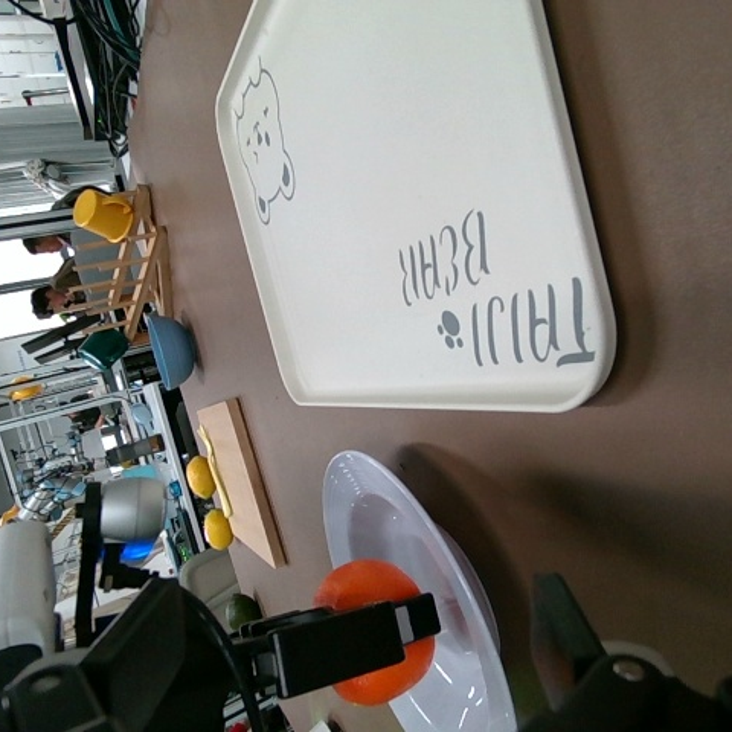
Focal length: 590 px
Looking down the gripper's axis, how far ahead of the tips is the plate at pixel (374, 519) in millimetres? Digits only.
=> 231
Which way is the tray at pixel (398, 151) from the fingertips, left or right, and how far in millimetres?
=> right: 13
Forward gap along the gripper's axis between gripper tips and the orange at pixel (360, 583) in millimetres? Digits only.
=> 159
Would a 90 millimetres advance of the TCP along its approach vector fall short of the tray at pixel (398, 151)? Yes or no?
=> yes
Please check if the fingers are aligned to the plate at pixel (374, 519) within 30 millimetres. Yes or no?
=> no
